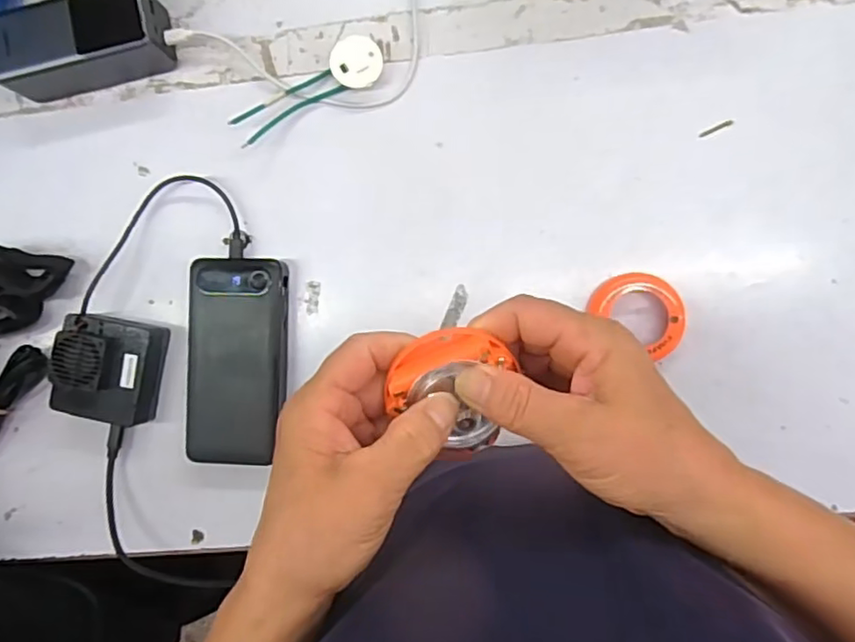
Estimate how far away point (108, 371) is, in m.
0.451
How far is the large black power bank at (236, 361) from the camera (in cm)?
47.1
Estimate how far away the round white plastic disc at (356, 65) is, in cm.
47.1
